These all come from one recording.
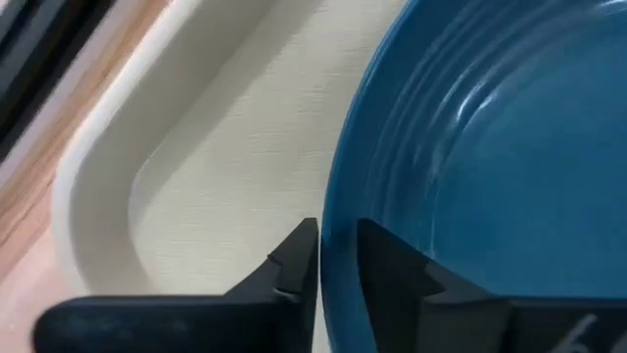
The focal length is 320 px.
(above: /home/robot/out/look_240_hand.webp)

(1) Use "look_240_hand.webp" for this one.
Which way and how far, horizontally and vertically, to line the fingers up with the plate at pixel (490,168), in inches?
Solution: Move the gripper 2.4 in to the right and 0.6 in up.
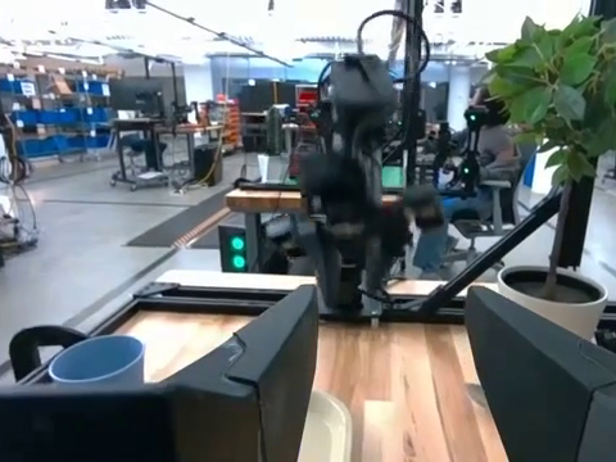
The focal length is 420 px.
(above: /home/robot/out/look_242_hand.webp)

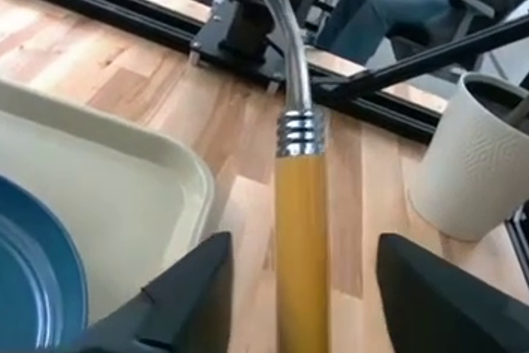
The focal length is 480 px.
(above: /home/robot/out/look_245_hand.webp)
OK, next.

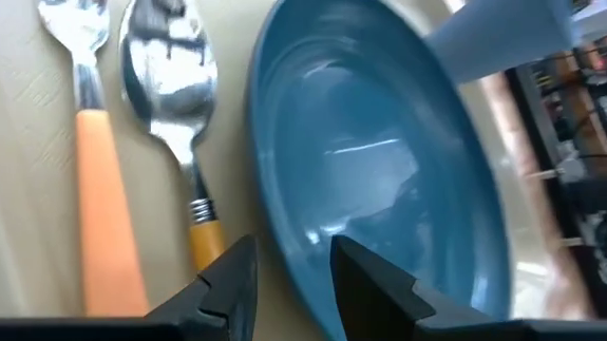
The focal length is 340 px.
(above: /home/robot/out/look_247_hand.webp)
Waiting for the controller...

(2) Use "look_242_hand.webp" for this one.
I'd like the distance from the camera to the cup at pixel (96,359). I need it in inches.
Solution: 16.9 in, roughly.
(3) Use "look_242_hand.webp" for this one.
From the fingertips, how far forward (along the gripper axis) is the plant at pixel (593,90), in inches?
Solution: 13.9 in ahead.
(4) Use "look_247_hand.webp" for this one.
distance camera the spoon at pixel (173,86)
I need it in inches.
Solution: Depth: 5.8 in.
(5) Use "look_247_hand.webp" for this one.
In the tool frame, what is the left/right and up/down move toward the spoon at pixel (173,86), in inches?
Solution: Move 2.1 in to the left and 1.9 in up.
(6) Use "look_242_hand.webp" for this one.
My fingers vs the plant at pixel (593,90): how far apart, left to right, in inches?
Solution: That's 8.8 in to the right.
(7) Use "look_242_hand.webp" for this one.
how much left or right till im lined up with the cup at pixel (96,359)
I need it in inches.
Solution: 11.4 in to the left, more or less.
